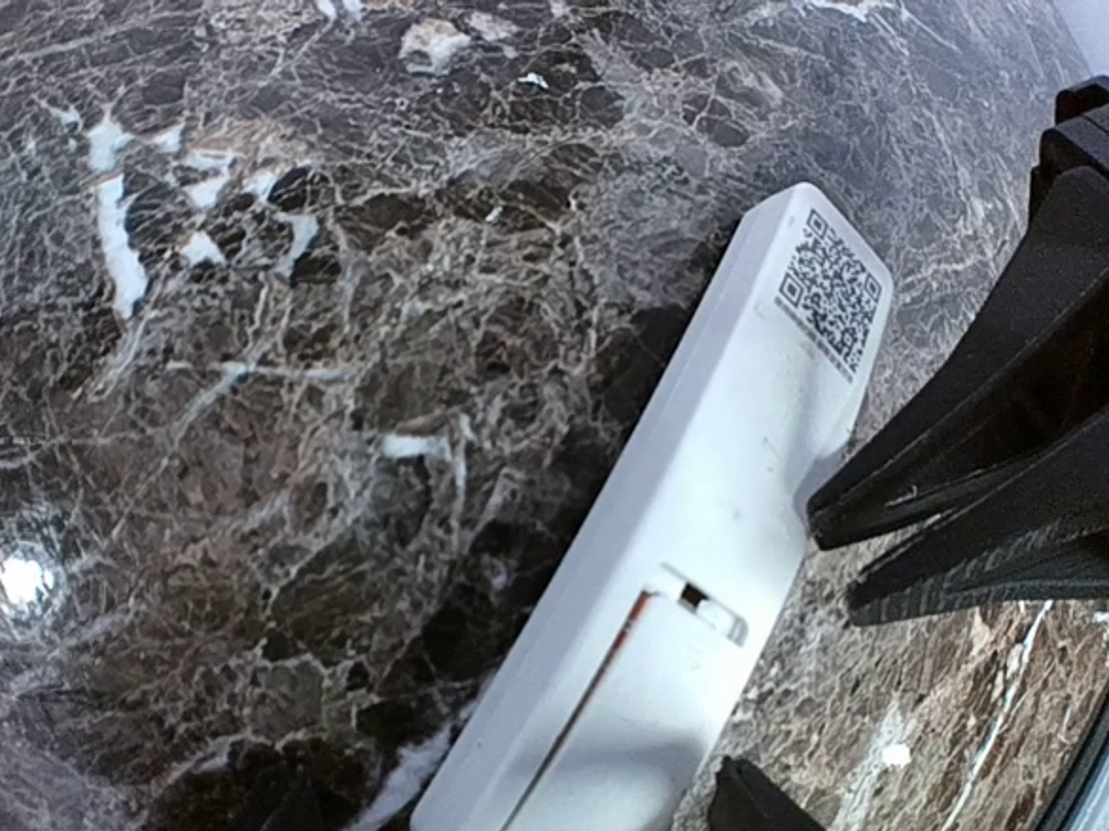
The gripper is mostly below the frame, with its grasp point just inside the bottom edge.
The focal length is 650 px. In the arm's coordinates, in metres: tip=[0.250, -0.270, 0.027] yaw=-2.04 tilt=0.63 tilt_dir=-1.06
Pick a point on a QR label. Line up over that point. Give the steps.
QR label: at (827, 294)
Spot straight below the gripper: (518, 801)
Gap right in the picture: about 0.066 m
Gap up in the picture: about 0.087 m
Picture right, in the arm's axes = (cos(yaw), sin(yaw)) = (cos(-2.04), sin(-2.04)) = (-0.452, -0.892)
Picture up, in the arm's axes = (-sin(yaw), cos(yaw)) = (0.892, -0.452)
Move = gap right * picture right + gap up * picture up = 0.066 * (-0.452, -0.892) + 0.087 * (0.892, -0.452) = (0.048, -0.098) m
Target = tip + move = (0.250, -0.270) + (0.048, -0.098) = (0.298, -0.368) m
Length of the move = sqrt(0.048^2 + (-0.098)^2) = 0.109 m
Lined up before moving (within 0.02 m)? 0.109 >= 0.02, so no
